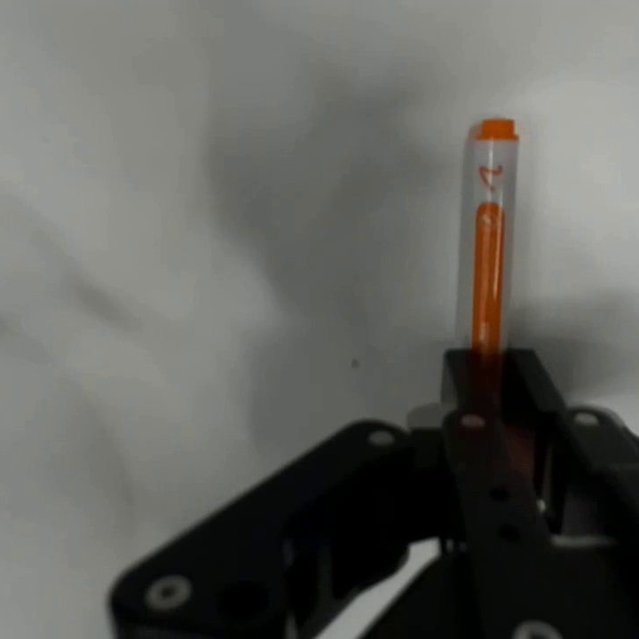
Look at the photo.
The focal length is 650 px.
Prompt: Report the longest visible dimension of the orange marker. (Unit: cm) Roughly is fine.
Response: 6

Prompt: What's the depth of the orange marker in this frame? (Unit: cm) Roughly is fine.
Response: 16

